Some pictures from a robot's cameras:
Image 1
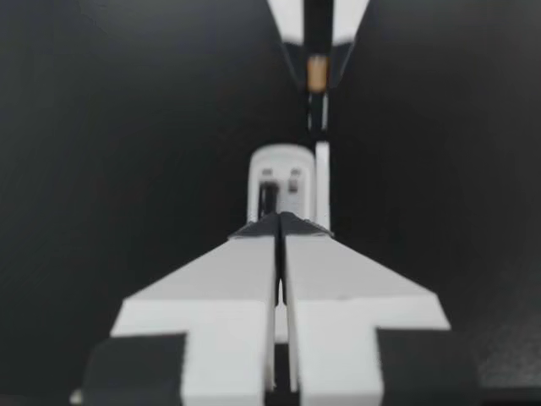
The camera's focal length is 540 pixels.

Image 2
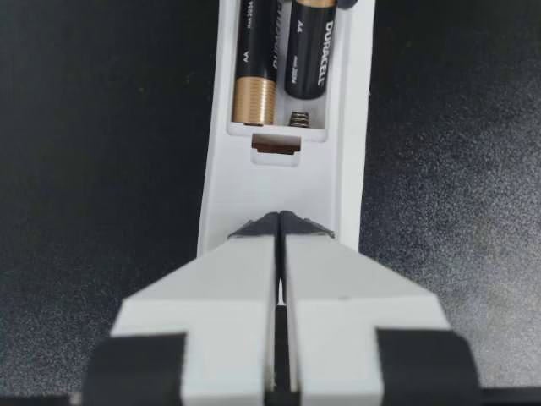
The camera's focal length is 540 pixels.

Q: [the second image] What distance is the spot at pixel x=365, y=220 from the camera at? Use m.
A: 0.189
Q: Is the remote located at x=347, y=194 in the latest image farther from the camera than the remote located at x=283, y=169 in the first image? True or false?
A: False.
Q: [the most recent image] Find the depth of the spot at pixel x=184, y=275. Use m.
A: 0.078
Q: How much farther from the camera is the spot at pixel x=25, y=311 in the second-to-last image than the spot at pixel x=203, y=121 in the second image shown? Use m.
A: 0.151
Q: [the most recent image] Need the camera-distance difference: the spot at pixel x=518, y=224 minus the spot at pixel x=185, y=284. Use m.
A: 0.117
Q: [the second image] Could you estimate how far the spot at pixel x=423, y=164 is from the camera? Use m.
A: 0.191
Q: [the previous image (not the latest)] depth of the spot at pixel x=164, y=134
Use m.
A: 0.404
